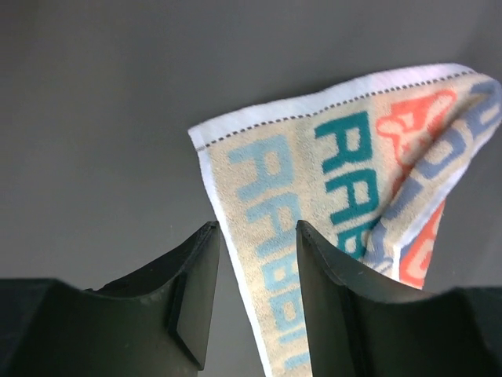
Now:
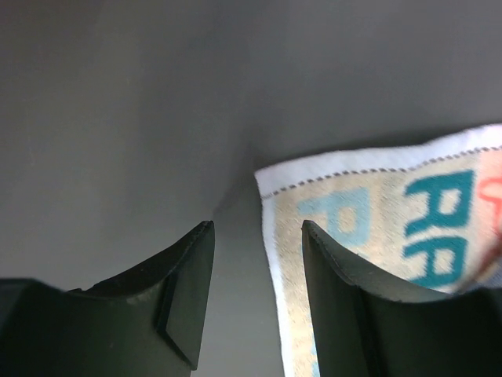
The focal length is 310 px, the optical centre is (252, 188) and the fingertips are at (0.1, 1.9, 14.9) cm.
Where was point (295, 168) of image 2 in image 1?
[220, 123]
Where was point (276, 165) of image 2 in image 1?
[204, 122]
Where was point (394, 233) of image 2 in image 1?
[314, 171]
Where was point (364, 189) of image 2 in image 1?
[281, 136]
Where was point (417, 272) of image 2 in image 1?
[341, 204]
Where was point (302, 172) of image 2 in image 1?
[227, 126]
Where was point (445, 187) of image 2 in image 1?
[348, 127]
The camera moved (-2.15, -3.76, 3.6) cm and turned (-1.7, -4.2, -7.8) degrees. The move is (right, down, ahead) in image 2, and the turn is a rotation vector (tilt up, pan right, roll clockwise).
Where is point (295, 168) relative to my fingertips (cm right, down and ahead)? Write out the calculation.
In image 1: (220, 123)
Lens distortion: small
Corrected for the turn = (220, 123) rotated by (1.7, 4.2, 7.8) degrees = (252, 111)
Parallax in y = 111 - 168 = -57 px
Pixels from centre = 111 - 188 = -77 px
Depth = (focal length · move down - pixels from centre · move ahead) / parallax = (310 · (-3.76) - (-77) · 3.6) / (-57) = (-1165.6 - (-277.2)) / (-57) = -888.4 / (-57) = 15.6 cm
Right of the camera = (x - centre x) · depth / focal length = (295 - 252) · 15.6 / 310 = 2.2 cm
Down from the camera = (y - centre y) · depth / focal length = (168 - 188) · 15.6 / 310 = -1.0 cm
Offset = (right, down, depth) - fingertips = (2.2, -1.0, 15.6) - (0.1, 1.9, 14.9) = (2.1, -2.9, 0.7) cm
Between the fingers? no
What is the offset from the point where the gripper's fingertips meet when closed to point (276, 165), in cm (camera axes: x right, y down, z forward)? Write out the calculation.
In image 1: (204, 122)
Lens distortion: small
Corrected for the turn = (204, 122) rotated by (1.7, 4.2, 7.8) degrees = (237, 109)
Parallax in y = 109 - 165 = -56 px
Pixels from centre = 109 - 188 = -79 px
Depth = (focal length · move down - pixels from centre · move ahead) / parallax = (310 · (-3.76) - (-79) · 3.6) / (-56) = (-1165.6 - (-284.4)) / (-56) = -881.2 / (-56) = 15.7 cm
Right of the camera = (x - centre x) · depth / focal length = (276 - 252) · 15.7 / 310 = 1.2 cm
Down from the camera = (y - centre y) · depth / focal length = (165 - 188) · 15.7 / 310 = -1.2 cm
Offset = (right, down, depth) - fingertips = (1.2, -1.2, 15.7) - (0.1, 1.9, 14.9) = (1.1, -3.1, 0.8) cm
Between the fingers? no
